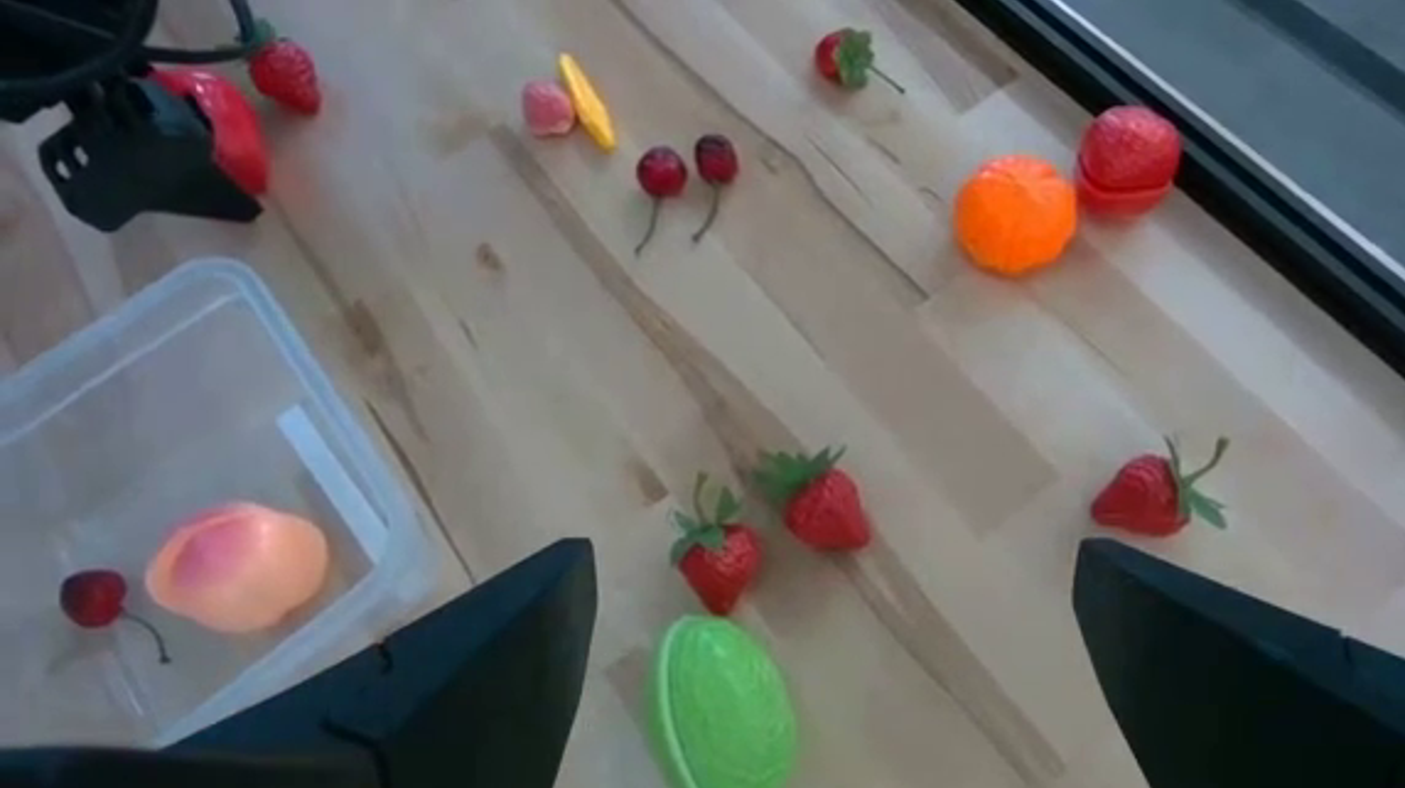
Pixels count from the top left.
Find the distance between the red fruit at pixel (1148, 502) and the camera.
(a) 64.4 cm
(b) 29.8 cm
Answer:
(b)
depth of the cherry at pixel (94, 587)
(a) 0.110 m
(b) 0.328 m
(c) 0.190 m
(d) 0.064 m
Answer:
(b)
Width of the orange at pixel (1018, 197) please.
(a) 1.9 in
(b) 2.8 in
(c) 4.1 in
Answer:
(a)
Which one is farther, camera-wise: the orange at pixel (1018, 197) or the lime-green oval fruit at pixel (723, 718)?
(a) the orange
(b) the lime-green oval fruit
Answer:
(a)
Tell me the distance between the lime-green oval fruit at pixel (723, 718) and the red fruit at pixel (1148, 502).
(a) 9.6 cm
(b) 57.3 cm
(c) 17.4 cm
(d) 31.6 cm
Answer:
(c)
